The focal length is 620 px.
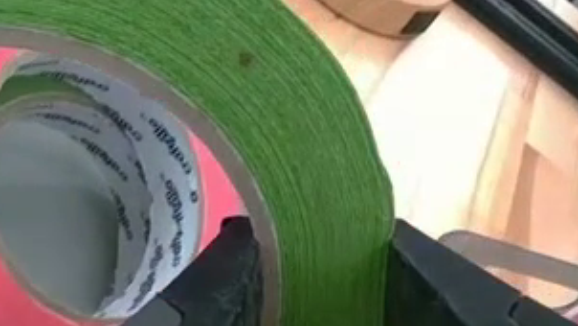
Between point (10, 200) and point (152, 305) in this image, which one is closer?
point (152, 305)

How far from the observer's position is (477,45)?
513mm

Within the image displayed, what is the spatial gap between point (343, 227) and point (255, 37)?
3.1cm

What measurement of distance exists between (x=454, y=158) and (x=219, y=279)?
0.347 metres

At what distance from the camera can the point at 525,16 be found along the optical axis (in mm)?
574

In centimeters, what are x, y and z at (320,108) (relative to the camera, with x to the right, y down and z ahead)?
(0.4, -0.8, 8.9)

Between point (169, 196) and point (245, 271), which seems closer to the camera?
point (245, 271)

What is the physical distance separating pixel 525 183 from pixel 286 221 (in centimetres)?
37.3

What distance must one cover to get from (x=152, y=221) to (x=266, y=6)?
0.147 m

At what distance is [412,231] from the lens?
10.0 centimetres

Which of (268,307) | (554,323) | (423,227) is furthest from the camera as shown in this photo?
(423,227)

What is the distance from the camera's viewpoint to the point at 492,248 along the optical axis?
243 millimetres

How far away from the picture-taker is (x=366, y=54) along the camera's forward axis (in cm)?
42.5

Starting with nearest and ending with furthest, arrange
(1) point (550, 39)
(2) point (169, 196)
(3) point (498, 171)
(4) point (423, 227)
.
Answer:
(2) point (169, 196) → (4) point (423, 227) → (3) point (498, 171) → (1) point (550, 39)

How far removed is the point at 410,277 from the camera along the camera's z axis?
8.7cm

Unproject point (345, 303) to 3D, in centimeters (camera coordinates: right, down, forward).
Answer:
(0.9, 2.2, 9.8)

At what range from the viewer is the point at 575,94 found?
54.6cm

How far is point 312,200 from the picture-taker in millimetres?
93

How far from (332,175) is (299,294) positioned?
0.020 metres

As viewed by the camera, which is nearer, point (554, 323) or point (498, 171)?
point (554, 323)

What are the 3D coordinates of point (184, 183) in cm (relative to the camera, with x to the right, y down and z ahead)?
(-3.5, 0.7, 20.5)

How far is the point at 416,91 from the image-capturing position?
42.9cm

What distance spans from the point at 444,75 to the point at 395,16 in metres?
0.061
